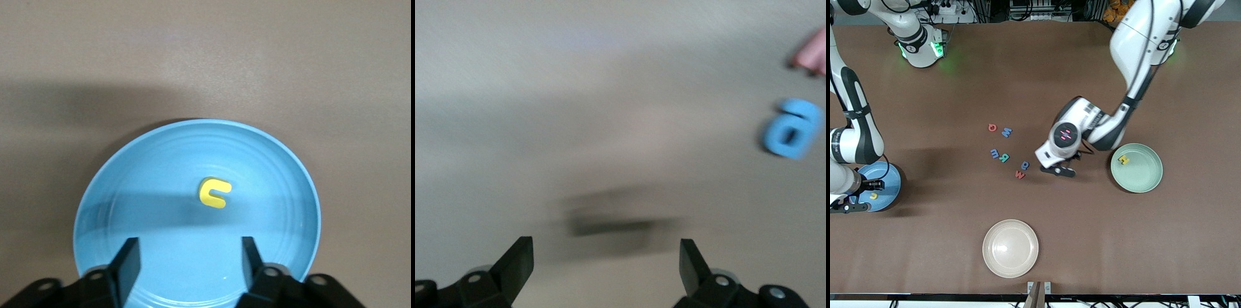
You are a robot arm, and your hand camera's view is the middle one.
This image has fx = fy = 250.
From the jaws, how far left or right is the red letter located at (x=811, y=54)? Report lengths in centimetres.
Right: 11.5 centimetres
